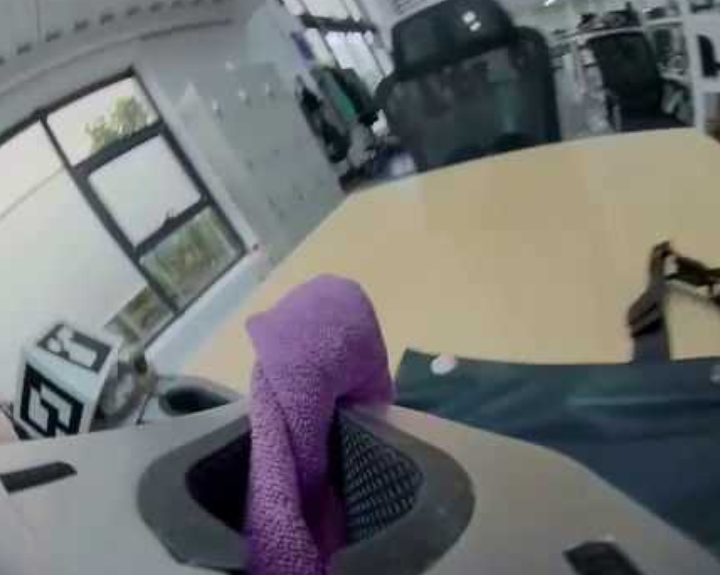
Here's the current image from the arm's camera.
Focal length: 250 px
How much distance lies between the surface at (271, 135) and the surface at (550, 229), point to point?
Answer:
Around 224.1 cm.
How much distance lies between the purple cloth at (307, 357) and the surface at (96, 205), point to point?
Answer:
Around 253.0 cm.
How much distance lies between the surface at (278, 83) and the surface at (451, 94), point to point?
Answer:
Around 212.5 cm.
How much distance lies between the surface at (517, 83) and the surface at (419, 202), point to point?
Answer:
Around 45.7 cm.
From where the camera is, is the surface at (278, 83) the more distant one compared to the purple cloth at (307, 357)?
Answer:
Yes
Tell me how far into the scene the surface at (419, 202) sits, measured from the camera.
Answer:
57.2 cm, roughly.
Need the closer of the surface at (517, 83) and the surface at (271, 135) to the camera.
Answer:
I'd say the surface at (517, 83).
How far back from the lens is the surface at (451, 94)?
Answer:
Roughly 61.2 cm.
